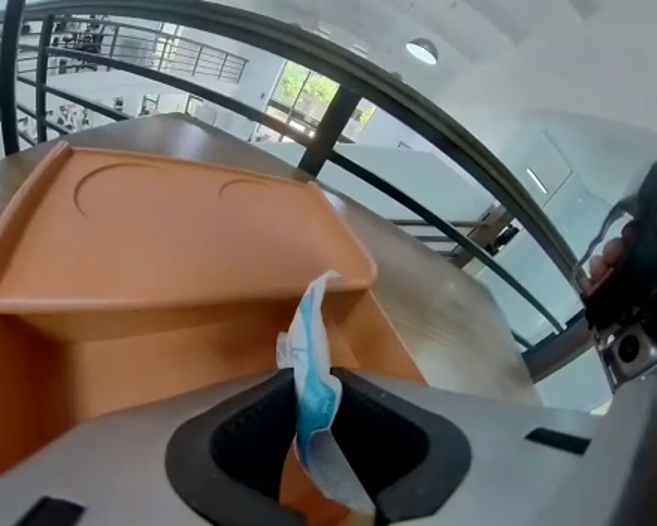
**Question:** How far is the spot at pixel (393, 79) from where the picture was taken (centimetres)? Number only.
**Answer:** 41.5

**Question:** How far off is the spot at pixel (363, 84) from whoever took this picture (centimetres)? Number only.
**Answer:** 43.2

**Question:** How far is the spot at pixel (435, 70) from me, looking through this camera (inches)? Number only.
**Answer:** 194.6

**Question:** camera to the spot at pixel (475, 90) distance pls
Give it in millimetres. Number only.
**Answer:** 3745

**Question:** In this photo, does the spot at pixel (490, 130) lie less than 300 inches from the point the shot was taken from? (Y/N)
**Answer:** Y

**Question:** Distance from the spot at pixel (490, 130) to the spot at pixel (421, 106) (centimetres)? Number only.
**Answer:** 433.5

